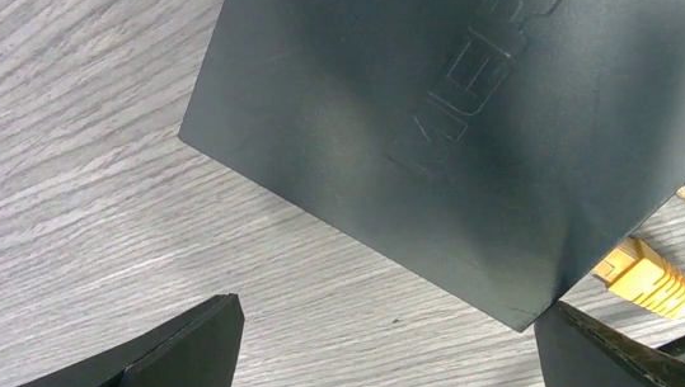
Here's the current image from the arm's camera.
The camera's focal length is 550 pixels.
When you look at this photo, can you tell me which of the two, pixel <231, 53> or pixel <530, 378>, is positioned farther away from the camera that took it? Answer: pixel <530, 378>
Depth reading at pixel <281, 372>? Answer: 213 mm or so.
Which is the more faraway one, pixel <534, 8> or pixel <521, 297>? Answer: The farther one is pixel <521, 297>.
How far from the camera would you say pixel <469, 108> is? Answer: It's 114 mm away.
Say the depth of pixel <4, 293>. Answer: I'd estimate 226 mm.
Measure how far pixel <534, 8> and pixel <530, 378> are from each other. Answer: Estimated: 130 mm.
